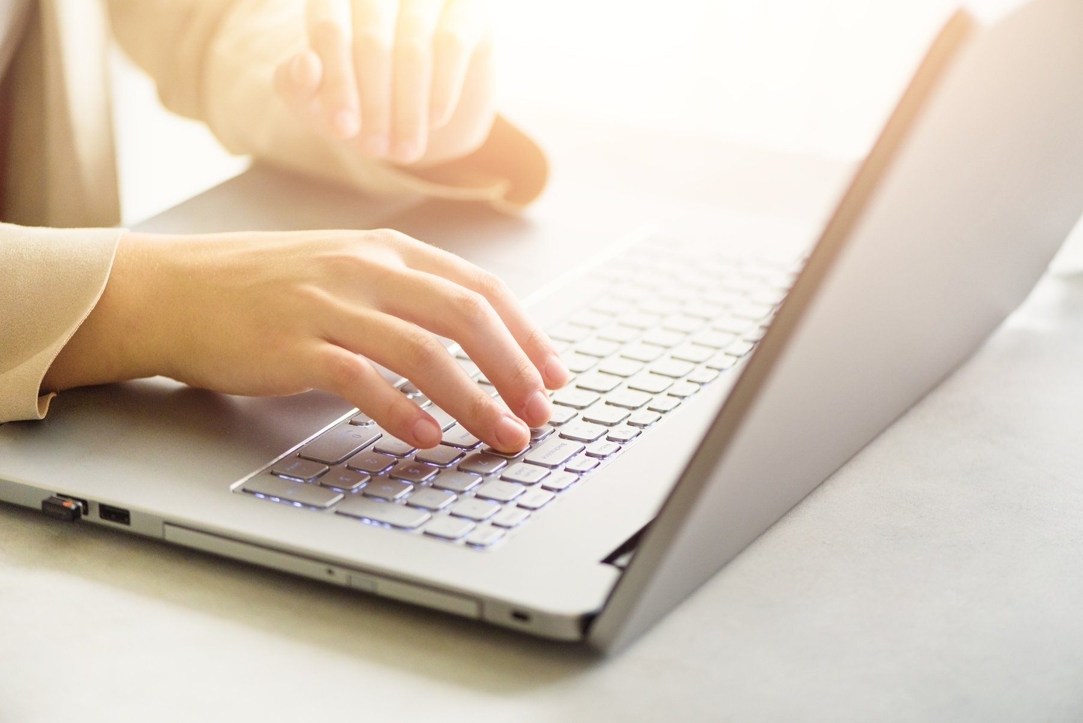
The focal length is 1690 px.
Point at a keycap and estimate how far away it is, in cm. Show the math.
Location: (291, 491)
Edges: (245, 483), (340, 499)
Span in the image = sqrt((340 - 245)**2 + (499 - 483)**2) = 96 px
Physical span ~ 3.2 cm
Depth = focal length * physical span / span in the image = 1690 * 3.2 / 96 = 56.3 cm
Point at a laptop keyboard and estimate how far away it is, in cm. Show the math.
Location: (591, 420)
Edges: (262, 498), (795, 269)
Span in the image = sqrt((795 - 262)**2 + (498 - 269)**2) = 580 px
Physical span ~ 21.0 cm
Depth = focal length * physical span / span in the image = 1690 * 21.0 / 580 = 61.2 cm
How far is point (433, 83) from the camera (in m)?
0.79
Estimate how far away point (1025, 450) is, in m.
0.63
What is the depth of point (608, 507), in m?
0.55
